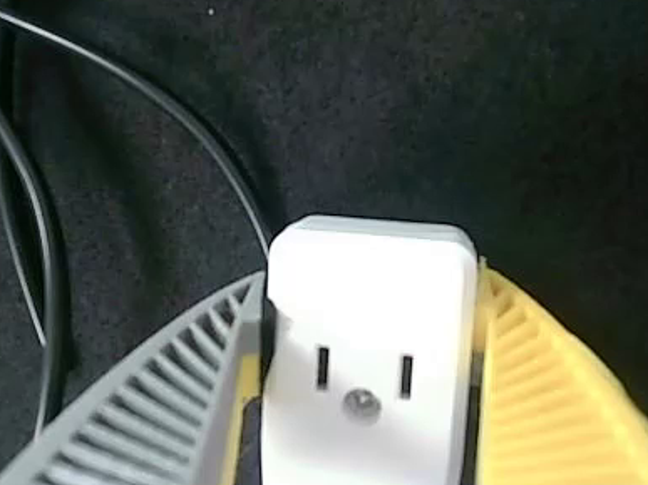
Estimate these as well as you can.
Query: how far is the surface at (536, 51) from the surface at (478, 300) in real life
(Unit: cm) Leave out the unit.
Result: 4.0
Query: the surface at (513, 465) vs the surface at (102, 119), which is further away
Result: surface at (102, 119)
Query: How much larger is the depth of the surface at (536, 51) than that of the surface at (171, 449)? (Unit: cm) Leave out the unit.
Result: 2.7
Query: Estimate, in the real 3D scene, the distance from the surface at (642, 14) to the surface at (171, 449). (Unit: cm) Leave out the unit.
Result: 9.0
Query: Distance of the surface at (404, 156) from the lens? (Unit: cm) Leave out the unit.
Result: 12.6
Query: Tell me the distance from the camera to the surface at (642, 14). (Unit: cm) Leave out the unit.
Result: 11.3
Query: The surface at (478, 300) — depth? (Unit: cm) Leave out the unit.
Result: 11.8
